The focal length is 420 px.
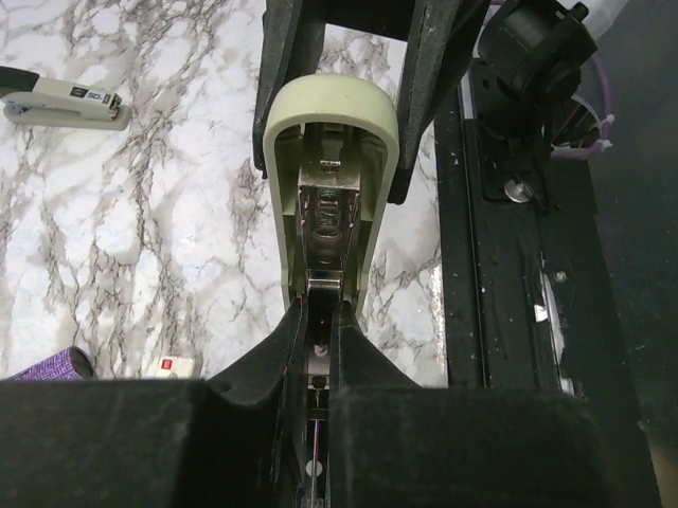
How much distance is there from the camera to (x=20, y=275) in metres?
0.412

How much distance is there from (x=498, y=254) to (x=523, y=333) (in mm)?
80

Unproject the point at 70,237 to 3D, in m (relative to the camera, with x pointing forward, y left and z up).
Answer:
(0.428, 0.283, 0.022)

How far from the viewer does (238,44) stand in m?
0.534

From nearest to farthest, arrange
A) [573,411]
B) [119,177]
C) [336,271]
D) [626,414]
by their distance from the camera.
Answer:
[573,411], [336,271], [626,414], [119,177]

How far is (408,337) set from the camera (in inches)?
14.91

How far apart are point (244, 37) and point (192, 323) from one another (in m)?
0.382

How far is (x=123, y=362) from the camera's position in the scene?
0.376 meters

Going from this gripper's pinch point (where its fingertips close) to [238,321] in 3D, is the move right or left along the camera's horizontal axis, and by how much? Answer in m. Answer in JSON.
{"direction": "left", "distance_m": 0.090}

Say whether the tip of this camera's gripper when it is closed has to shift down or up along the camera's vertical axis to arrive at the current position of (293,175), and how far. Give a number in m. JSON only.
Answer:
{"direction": "up", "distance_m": 0.040}

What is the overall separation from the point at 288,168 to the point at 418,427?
8.0 centimetres

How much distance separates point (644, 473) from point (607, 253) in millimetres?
193

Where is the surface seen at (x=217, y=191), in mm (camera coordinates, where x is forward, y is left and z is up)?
(446, 134, 73)

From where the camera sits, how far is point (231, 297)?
0.398 metres

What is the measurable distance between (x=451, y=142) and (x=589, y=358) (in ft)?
0.850

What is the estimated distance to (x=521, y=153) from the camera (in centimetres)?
44.3

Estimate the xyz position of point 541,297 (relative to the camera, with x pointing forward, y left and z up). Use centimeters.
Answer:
(38.9, -18.8, -3.7)

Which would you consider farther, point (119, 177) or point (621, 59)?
point (621, 59)

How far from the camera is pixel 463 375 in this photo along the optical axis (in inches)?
14.34

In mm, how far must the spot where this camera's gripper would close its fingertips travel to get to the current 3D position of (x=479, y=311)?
275

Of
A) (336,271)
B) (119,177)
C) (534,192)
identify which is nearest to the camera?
(336,271)

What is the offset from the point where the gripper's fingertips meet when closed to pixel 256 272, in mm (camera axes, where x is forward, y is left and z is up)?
(258, 77, 6)

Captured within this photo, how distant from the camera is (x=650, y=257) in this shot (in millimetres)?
399

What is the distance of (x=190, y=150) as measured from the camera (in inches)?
18.43

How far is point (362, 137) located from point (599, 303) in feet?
1.232

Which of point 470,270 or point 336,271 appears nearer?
point 336,271

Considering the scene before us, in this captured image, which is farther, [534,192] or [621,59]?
[621,59]
